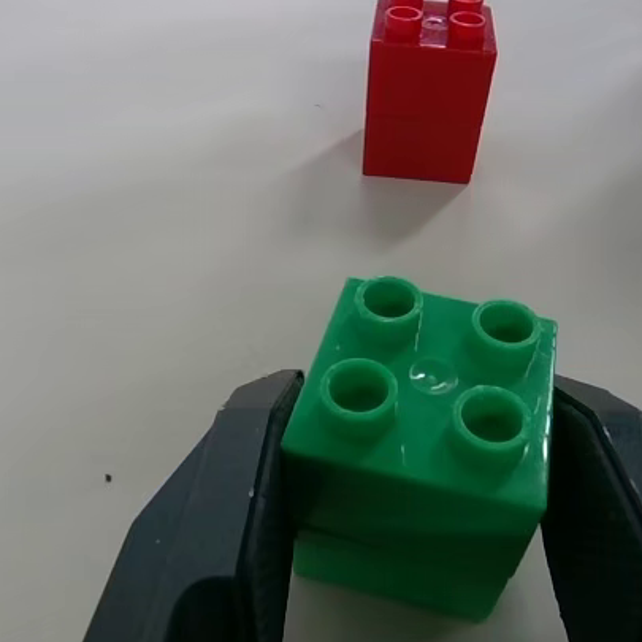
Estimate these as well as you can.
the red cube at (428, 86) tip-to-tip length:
49 mm
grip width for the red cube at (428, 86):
32 mm
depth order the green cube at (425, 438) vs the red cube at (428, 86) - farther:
The red cube
